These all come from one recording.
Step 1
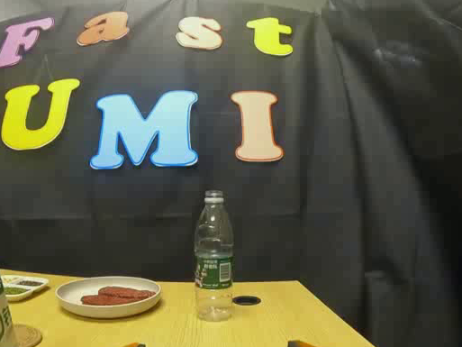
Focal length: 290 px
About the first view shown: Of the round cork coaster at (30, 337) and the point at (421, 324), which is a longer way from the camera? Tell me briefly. The point at (421, 324).
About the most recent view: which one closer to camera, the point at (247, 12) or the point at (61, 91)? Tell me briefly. The point at (61, 91), I think.
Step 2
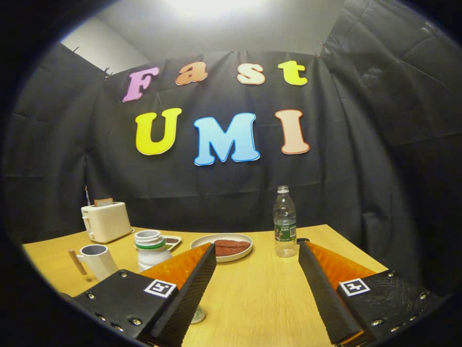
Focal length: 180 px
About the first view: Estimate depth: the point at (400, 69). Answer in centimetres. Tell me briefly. 79.9cm from the camera.
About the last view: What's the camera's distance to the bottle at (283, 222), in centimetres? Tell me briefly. I'd estimate 40.6cm.
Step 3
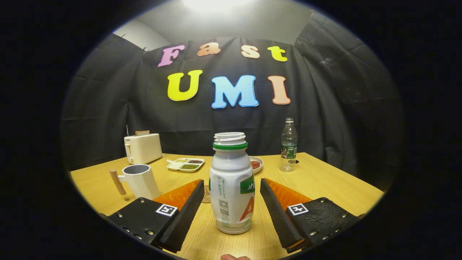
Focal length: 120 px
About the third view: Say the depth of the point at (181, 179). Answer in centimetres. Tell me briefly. Maybe 33.8cm.
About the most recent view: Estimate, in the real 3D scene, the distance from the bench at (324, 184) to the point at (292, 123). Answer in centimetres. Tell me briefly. That's roughly 26.8cm.
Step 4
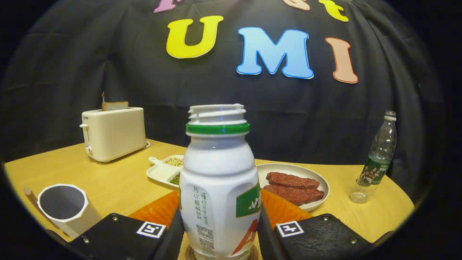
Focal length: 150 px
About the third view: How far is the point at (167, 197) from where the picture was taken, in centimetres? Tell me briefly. It's roughly 8.5cm from the lens.
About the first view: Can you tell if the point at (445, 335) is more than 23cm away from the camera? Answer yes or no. Yes.
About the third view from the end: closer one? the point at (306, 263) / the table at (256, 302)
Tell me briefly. The point at (306, 263), by the look of it.
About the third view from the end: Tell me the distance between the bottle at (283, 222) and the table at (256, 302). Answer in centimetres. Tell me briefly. Straight line: 23.9cm.
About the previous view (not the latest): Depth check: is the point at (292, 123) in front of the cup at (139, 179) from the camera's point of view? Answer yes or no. No.
